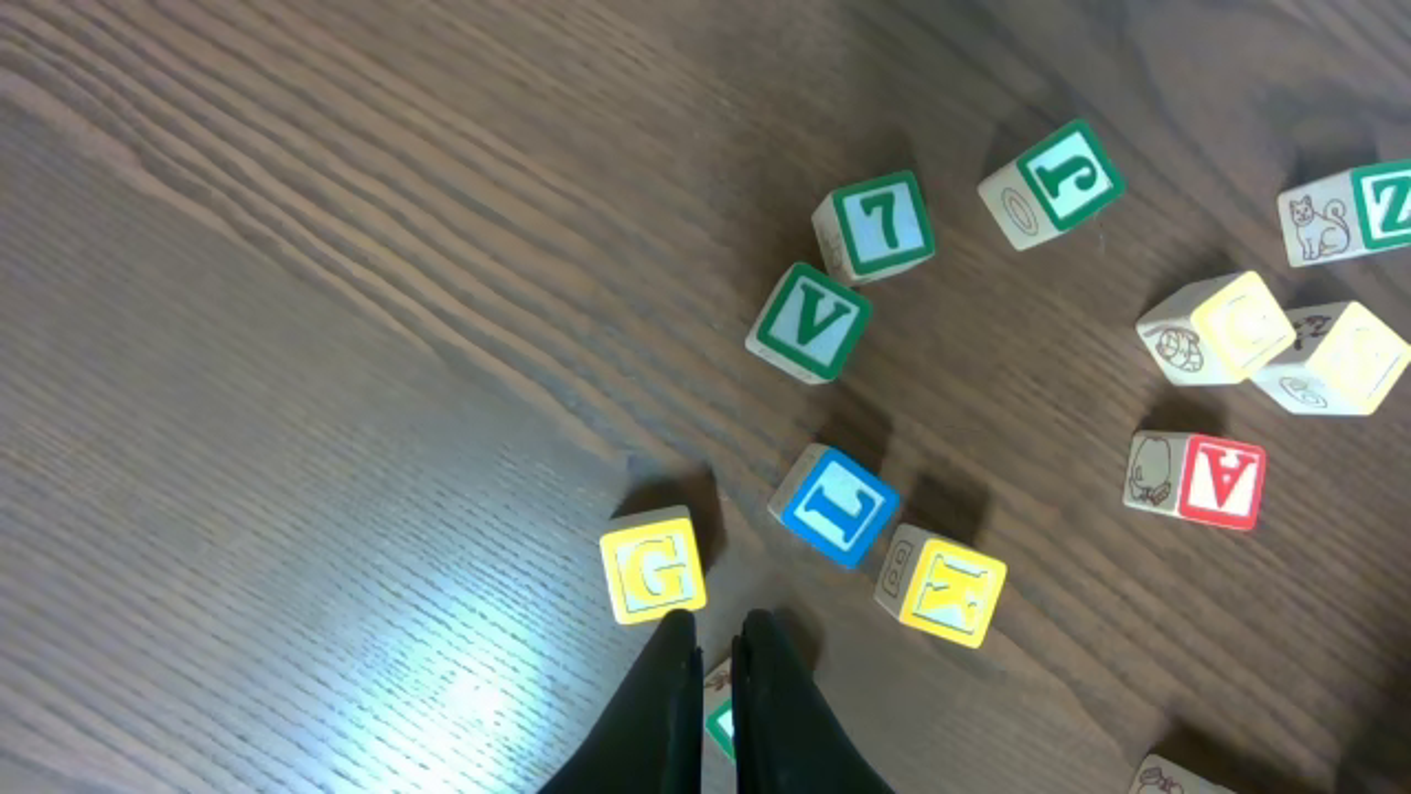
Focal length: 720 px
**If the image were cropped to keep only x >= width / 2, would the yellow block at (957, 583) be cut out?**
no

**If someone who confuses left with right were asked to point at the object on the left here, which would they point at, the yellow block at (957, 583) or the yellow cube at (649, 541)?**
the yellow block

